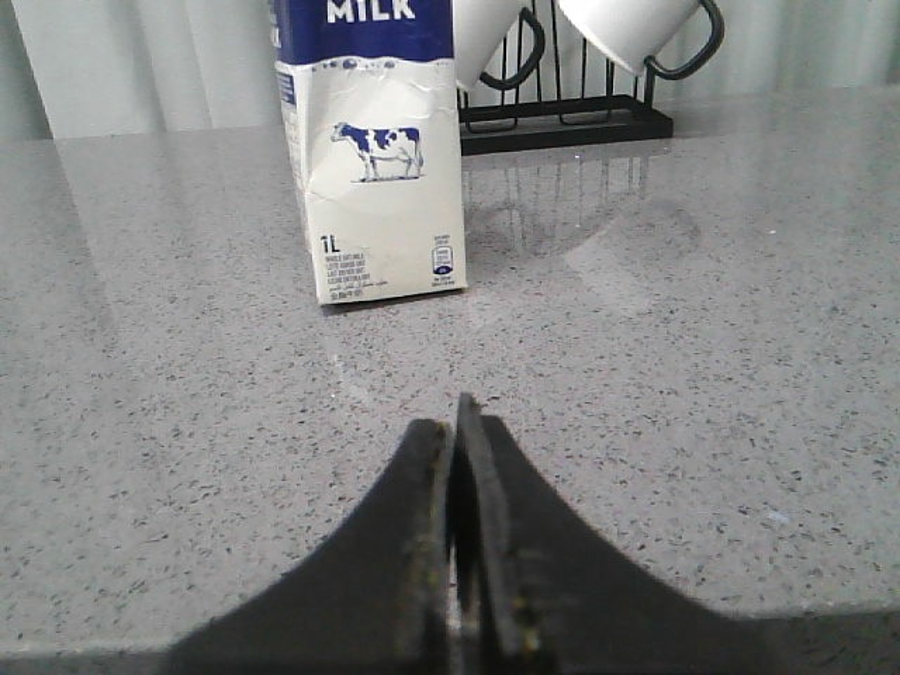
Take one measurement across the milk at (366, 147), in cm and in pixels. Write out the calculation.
True size: about 7.5 cm
Edges: (290, 152), (458, 142)
Size in the image = sqrt((458 - 290)^2 + (152 - 142)^2) = 168 px
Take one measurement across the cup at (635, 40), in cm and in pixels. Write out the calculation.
True size: about 9.9 cm
Edges: (588, 40), (722, 40)
Size in the image = 722 - 588 = 134 px
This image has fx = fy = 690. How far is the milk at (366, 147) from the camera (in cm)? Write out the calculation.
Depth = focal length * true size / size in the image = 690 * 7.5 / 168 = 30.8 cm
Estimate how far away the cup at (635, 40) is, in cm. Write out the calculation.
Depth = focal length * true size / size in the image = 690 * 9.9 / 134 = 51.0 cm
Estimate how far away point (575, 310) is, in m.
0.321
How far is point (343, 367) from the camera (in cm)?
28.9
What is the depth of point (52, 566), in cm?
20.1
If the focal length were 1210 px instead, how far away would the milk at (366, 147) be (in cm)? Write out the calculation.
Depth = focal length * true size / size in the image = 1210 * 7.5 / 168 = 54.0 cm
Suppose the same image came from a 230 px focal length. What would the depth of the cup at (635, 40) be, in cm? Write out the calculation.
Depth = focal length * true size / size in the image = 230 * 9.9 / 134 = 17.0 cm
